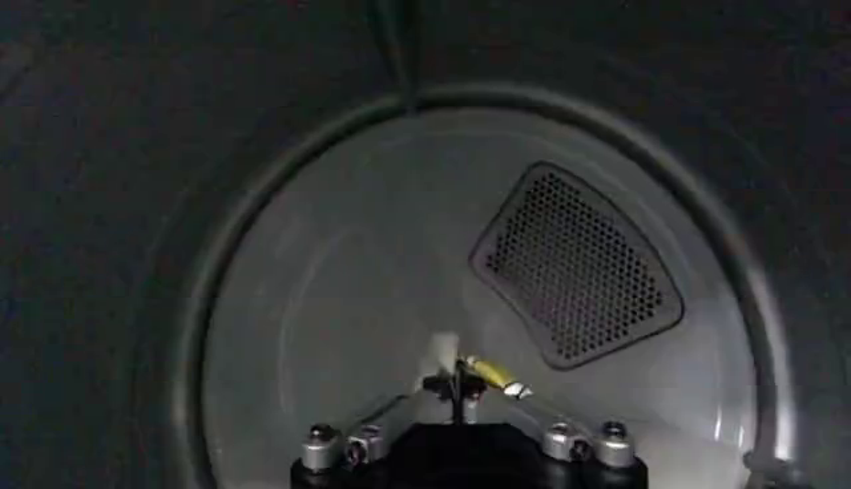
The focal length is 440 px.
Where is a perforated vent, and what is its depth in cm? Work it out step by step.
Pixel: (565, 258)
Endpoints: (512, 193), (629, 343)
Size in pixels = sqrt((629 - 512)**2 + (343 - 193)**2) = 190 px
Physical size ~ 19.2 cm
Distance = focal length * physical size / size in pixels = 440 * 19.2 / 190 = 44.5 cm
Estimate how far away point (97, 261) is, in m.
0.376
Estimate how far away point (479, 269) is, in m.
0.478
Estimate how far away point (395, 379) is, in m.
0.476
